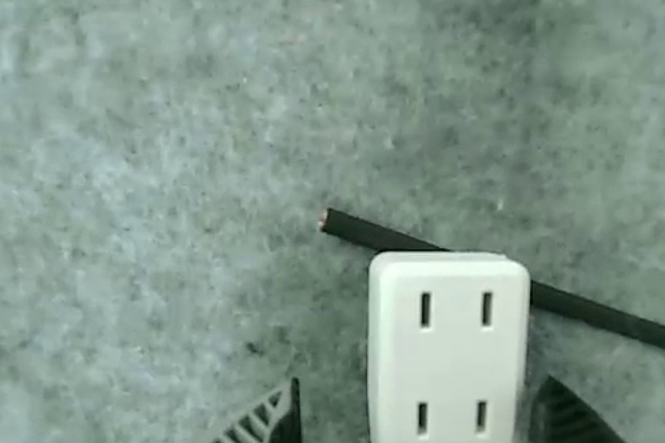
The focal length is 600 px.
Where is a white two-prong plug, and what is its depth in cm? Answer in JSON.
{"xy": [449, 311], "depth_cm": 11.7}
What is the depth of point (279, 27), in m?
0.128
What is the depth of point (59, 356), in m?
0.128
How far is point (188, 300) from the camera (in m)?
0.130
